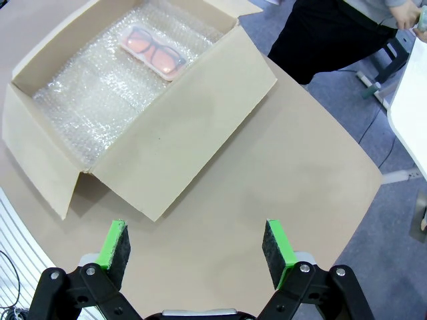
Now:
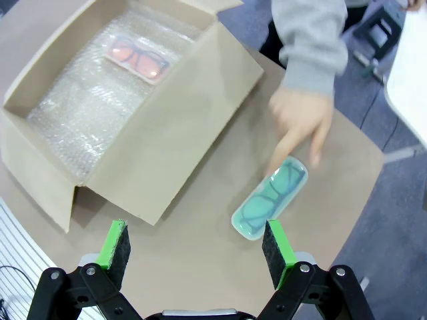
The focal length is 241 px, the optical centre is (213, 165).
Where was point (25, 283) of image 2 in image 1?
[7, 266]
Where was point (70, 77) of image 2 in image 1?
[82, 62]
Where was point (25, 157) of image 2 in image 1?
[28, 136]
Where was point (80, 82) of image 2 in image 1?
[92, 68]
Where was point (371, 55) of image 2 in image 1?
[374, 77]
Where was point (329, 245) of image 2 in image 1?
[323, 256]
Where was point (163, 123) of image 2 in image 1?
[176, 119]
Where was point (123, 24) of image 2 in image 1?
[141, 16]
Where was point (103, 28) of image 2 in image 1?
[121, 17]
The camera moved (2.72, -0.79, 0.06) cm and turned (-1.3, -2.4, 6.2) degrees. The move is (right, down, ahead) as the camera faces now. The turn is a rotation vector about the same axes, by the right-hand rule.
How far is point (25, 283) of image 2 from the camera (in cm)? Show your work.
Same point in image 1: (7, 266)
Lens distortion: too large to triangulate
Estimated depth: about 47.7 cm
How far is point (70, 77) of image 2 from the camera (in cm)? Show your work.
Same point in image 1: (82, 62)
Lens distortion: too large to triangulate
Estimated depth: about 42.4 cm
